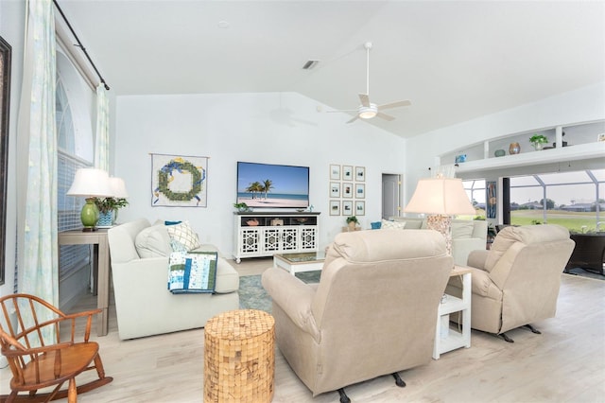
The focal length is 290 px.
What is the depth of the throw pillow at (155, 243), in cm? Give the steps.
Edges: (134, 241), (170, 241)
Real size ≈ 30.4 cm
Apparent size = 170 - 134 = 36 px
Depth = focal length × real size / apparent size = 290 × 30.4 / 36 = 244.9 cm
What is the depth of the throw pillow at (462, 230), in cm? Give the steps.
Edges: (451, 229), (473, 229)
Real size ≈ 36.0 cm
Apparent size = 473 - 451 = 22 px
Depth = focal length × real size / apparent size = 290 × 36.0 / 22 = 474.5 cm
